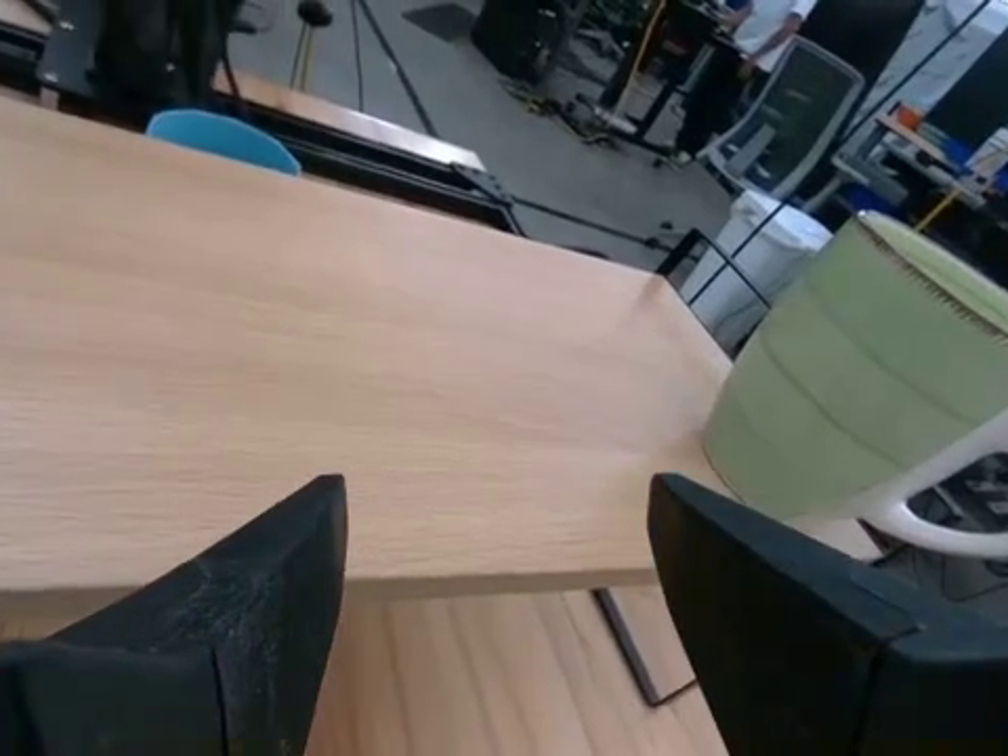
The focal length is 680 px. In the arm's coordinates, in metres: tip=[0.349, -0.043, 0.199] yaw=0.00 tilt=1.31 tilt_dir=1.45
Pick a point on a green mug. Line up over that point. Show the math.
Green mug: pixel (887, 400)
Where the gripper would land: (354, 698)
Error right in the picture ≈ 0.149 m
Error up in the picture ≈ 0.099 m
Picture right, in the arm's axes = (cos(yaw), sin(yaw)) = (cos(0.00), sin(0.00)) = (1.000, 0.000)
Picture up, in the arm's axes = (-sin(yaw), cos(yaw)) = (0.000, 1.000)
Move = error right × picture right + error up × picture up = 0.149 × (1.000, 0.000) + 0.099 × (0.000, 1.000) = (0.149, 0.099) m
New position = tip + move = (0.349, -0.043) + (0.149, 0.099) = (0.498, 0.056) m
Distance to move = √(0.149² + 0.099²) = 0.179 m
Lined up already (within 0.02 m)? 0.179 ≥ 0.02, so no
